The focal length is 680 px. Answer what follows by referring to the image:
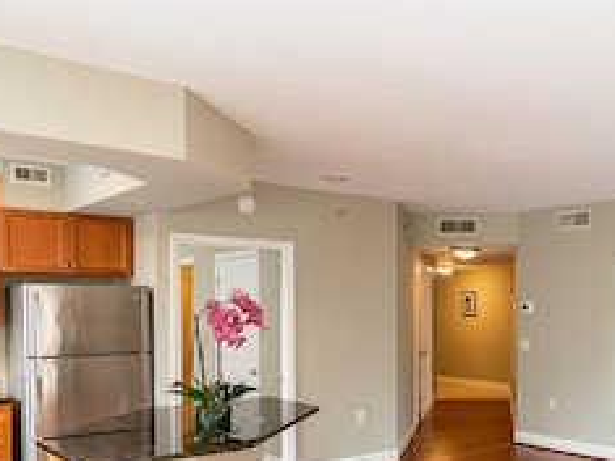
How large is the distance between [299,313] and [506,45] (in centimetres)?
364

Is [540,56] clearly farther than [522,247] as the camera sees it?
No

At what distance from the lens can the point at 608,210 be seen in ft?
19.8

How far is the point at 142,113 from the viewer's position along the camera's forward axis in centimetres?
344

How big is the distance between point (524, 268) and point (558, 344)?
0.89m

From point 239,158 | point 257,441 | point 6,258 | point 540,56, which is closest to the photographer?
point 540,56

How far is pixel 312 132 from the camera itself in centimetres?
414

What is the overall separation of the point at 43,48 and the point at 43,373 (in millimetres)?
2575

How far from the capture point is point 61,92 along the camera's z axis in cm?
327

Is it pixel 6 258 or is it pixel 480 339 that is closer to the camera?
pixel 6 258

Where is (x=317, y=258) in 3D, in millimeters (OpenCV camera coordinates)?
(148, 249, 6017)

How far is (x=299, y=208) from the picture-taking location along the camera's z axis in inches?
235

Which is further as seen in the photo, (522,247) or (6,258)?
(522,247)

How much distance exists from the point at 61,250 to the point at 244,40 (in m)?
3.12

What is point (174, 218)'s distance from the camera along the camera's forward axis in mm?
5434

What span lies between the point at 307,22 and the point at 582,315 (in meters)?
4.68

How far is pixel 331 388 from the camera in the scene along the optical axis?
19.6ft

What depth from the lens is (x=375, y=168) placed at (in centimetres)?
506

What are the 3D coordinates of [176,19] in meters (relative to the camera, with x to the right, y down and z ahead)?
(-0.40, -0.73, 2.74)

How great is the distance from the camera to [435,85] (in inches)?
124

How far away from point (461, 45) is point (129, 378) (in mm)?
3616

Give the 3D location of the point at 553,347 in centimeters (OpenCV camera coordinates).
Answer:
(247, 117, 646)

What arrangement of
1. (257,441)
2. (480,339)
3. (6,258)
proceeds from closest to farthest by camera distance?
(257,441) < (6,258) < (480,339)
